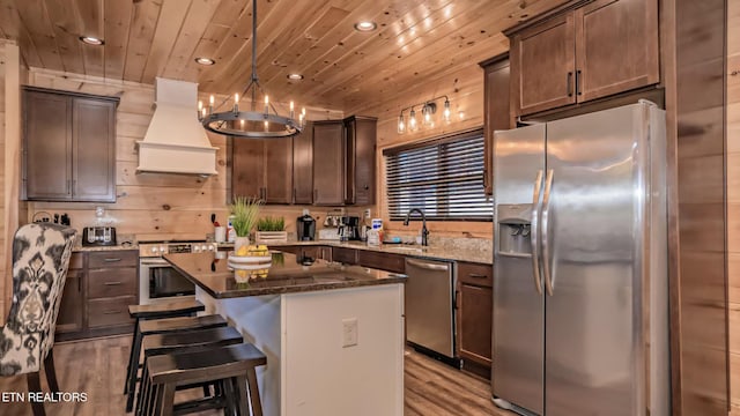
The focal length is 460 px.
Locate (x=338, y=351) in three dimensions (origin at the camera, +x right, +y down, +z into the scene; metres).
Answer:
(-0.14, 0.65, 2.08)

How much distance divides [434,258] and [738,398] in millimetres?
1962

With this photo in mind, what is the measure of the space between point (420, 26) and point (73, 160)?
11.4 feet

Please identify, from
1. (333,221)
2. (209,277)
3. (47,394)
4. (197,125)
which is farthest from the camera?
(333,221)

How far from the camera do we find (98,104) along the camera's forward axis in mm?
4520

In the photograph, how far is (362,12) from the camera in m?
3.12

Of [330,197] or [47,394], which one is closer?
[47,394]

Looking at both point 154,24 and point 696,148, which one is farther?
point 154,24

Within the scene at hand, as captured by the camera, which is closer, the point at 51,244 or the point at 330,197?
the point at 51,244

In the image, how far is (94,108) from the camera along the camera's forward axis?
4.50 m

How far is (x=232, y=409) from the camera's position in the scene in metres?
2.16

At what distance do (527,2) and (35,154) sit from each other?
14.3 feet

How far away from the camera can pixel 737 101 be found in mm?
2301

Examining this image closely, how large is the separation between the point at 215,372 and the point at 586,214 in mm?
1866

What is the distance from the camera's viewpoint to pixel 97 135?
14.8ft

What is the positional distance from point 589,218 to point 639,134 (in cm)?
46

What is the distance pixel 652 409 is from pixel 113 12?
3.98 metres

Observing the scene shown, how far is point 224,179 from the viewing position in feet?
17.8

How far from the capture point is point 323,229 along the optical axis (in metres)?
5.93

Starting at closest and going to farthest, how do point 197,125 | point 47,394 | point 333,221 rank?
1. point 47,394
2. point 197,125
3. point 333,221

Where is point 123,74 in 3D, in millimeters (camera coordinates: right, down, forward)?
(-2467, -1334, 4621)

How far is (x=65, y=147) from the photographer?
4371 mm

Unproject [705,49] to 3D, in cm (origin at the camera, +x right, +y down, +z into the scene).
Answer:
(165, -78, 227)
